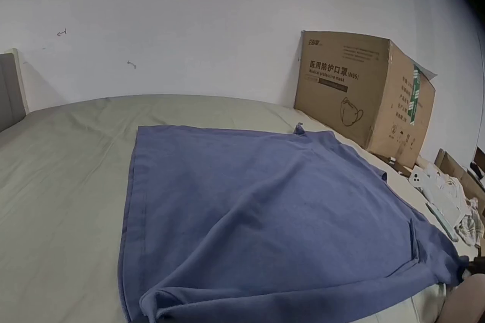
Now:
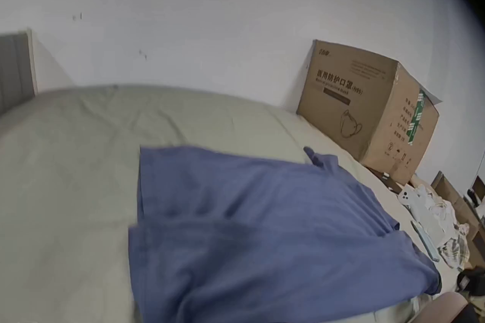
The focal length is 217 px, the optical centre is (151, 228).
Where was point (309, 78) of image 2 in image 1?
[302, 71]
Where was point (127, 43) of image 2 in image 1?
[115, 55]
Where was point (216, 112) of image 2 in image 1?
[213, 113]
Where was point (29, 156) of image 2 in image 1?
[16, 174]
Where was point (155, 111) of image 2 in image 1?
[149, 117]
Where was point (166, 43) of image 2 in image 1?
[154, 50]
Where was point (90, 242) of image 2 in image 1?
[79, 265]
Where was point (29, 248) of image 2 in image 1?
[10, 276]
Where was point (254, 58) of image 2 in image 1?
[244, 56]
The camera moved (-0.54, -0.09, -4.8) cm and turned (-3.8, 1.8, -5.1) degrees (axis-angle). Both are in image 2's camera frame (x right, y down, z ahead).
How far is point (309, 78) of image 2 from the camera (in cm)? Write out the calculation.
Match in image 1: (302, 71)
Lens distortion: too large to triangulate
Depth by eye ≈ 81.0 cm
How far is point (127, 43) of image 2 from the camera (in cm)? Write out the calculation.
Match in image 1: (115, 55)
Lens distortion: too large to triangulate
Depth by eye ≈ 80.5 cm
